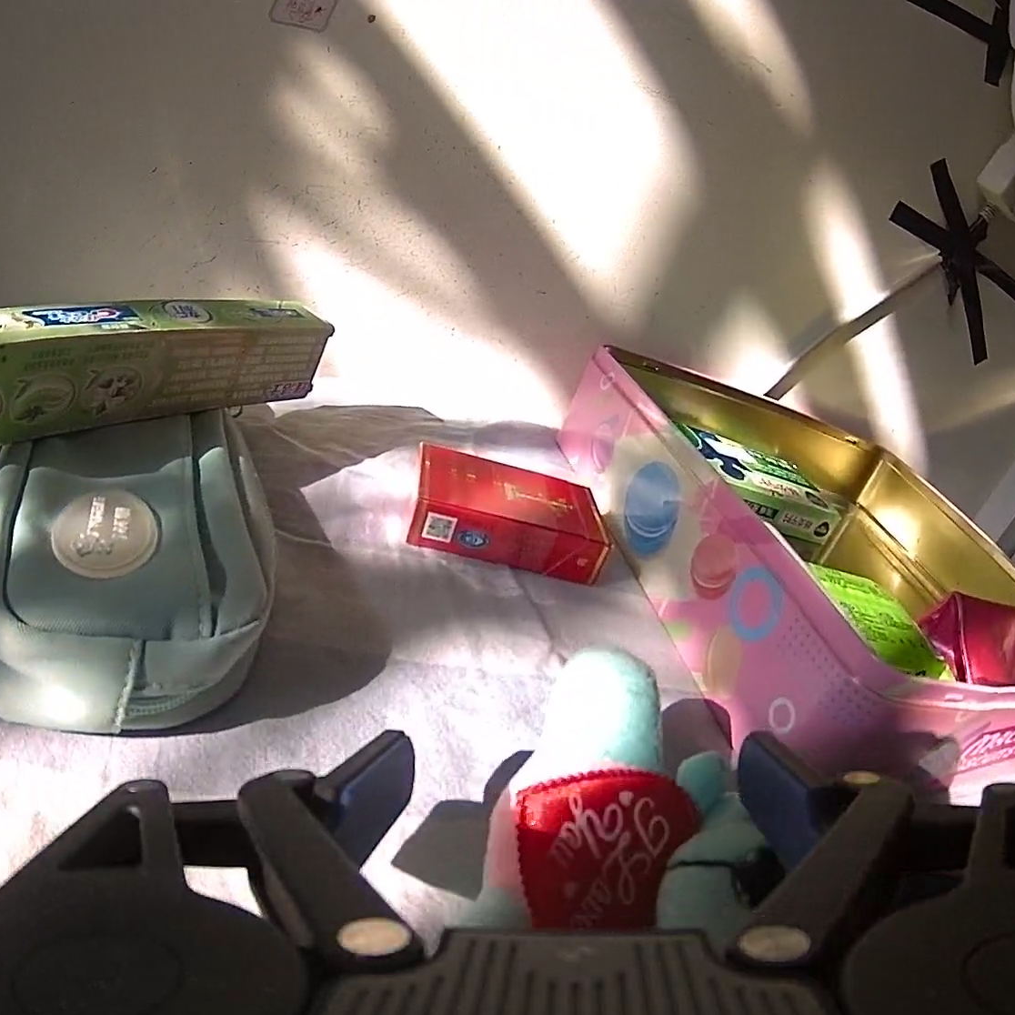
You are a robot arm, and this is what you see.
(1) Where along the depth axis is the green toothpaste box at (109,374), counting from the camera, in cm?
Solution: 20.0 cm
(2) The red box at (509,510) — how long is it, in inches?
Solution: 3.5 in
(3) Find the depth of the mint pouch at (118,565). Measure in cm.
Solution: 16.1 cm
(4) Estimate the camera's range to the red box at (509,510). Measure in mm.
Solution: 293 mm
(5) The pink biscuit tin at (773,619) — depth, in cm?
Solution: 25.2 cm
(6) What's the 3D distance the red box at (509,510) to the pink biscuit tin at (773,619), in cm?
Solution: 12.1 cm
